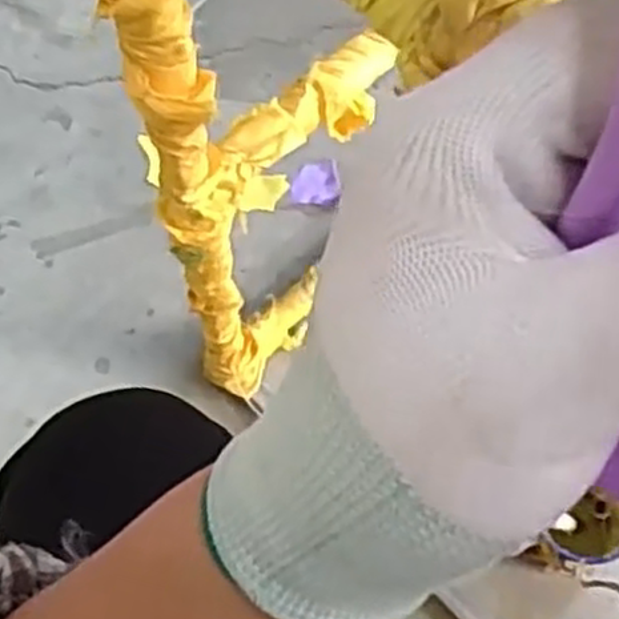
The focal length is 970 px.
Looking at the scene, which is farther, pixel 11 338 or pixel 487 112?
pixel 11 338

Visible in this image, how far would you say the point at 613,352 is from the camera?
13.5cm

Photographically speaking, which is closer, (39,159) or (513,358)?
(513,358)

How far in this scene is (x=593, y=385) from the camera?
0.452 feet

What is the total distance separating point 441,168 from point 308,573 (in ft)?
0.267

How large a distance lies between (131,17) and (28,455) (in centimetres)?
22.4

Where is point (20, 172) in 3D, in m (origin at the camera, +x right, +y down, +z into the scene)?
(-0.318, -0.151, 1.051)

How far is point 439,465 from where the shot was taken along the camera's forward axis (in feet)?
0.499

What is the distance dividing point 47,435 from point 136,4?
0.727 feet

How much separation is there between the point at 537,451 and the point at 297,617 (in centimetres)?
6.8

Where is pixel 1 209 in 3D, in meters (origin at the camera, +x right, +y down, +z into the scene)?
(-0.333, -0.108, 1.034)

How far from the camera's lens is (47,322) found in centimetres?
100.3

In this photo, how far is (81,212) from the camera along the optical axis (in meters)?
1.059

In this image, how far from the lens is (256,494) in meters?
0.192

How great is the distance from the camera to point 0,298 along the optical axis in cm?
99.6

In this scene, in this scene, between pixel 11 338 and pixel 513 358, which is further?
pixel 11 338

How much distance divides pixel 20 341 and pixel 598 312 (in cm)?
92.5

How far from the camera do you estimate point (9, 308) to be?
997 mm

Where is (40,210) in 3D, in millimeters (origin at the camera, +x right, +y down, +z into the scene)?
(-293, -107, 1044)

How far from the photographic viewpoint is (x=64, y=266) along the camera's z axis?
1.015m
